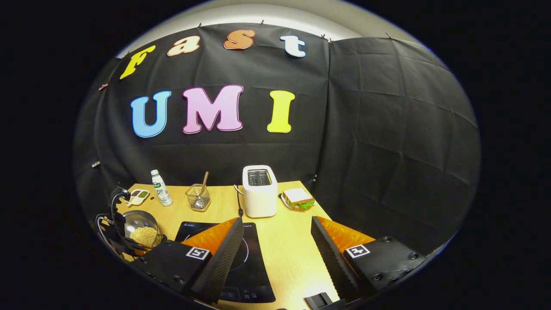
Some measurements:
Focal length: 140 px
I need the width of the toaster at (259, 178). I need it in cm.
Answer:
11.7 cm
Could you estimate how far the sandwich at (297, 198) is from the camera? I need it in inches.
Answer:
21.8 in
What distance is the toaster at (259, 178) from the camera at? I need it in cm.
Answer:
54.0 cm
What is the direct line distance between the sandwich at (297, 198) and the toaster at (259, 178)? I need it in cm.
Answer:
19.0 cm
